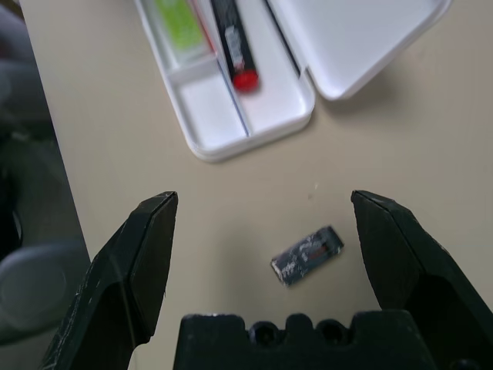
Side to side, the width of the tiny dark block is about 1.8 cm.
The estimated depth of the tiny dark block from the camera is 17.7 cm.
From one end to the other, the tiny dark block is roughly 4.4 cm.
